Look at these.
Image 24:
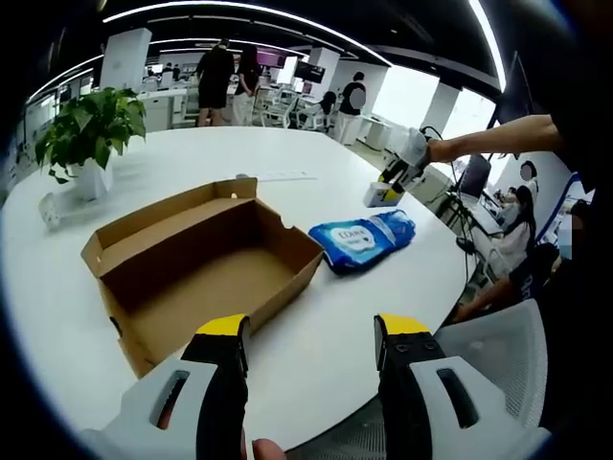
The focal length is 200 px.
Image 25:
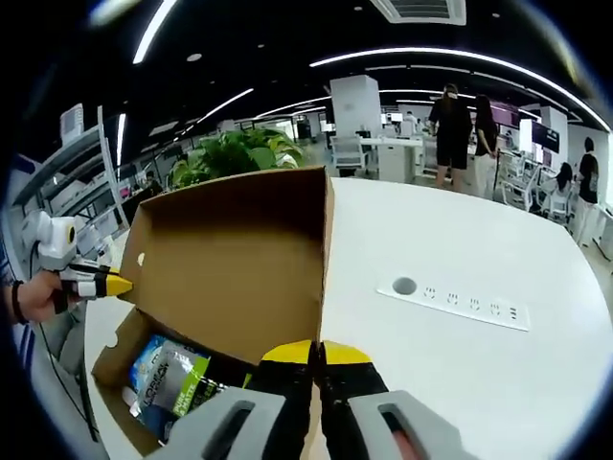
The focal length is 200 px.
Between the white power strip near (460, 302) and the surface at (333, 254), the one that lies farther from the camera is the surface at (333, 254).
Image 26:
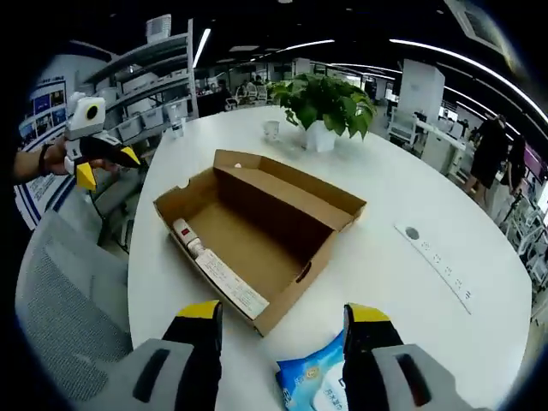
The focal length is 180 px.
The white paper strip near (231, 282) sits 0.200 meters from the camera.
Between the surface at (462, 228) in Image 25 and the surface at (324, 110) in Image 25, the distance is 5.575 meters.
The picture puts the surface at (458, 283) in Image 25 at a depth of 0.290 meters.
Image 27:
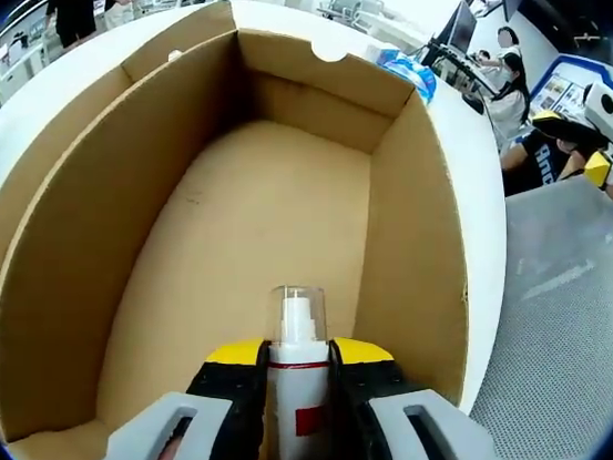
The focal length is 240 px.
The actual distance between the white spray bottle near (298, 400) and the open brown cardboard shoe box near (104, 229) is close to 0.125 meters.
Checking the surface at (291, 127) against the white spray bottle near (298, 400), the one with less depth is the white spray bottle near (298, 400).
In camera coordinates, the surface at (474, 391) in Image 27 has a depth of 0.134 meters.
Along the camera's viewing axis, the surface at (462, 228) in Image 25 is 0.433 meters out.
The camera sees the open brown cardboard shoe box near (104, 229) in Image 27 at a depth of 0.087 meters.
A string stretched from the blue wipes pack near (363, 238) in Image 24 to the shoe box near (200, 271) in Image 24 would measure 0.324 meters.
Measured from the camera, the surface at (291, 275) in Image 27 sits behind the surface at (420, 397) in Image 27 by 0.090 meters.
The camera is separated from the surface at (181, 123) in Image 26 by 0.820 meters.
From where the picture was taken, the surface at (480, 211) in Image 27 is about 0.247 meters away.
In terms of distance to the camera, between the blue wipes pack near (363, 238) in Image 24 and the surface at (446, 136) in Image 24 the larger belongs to the surface at (446, 136) in Image 24.
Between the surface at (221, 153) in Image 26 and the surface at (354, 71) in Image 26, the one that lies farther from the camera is the surface at (354, 71) in Image 26.
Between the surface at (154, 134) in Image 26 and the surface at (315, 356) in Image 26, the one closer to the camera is the surface at (315, 356) in Image 26.
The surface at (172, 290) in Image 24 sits 0.247 meters from the camera.
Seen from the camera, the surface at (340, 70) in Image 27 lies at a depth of 0.150 meters.
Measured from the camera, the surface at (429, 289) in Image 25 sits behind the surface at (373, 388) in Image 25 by 0.233 meters.
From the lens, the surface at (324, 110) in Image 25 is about 4.643 meters away.
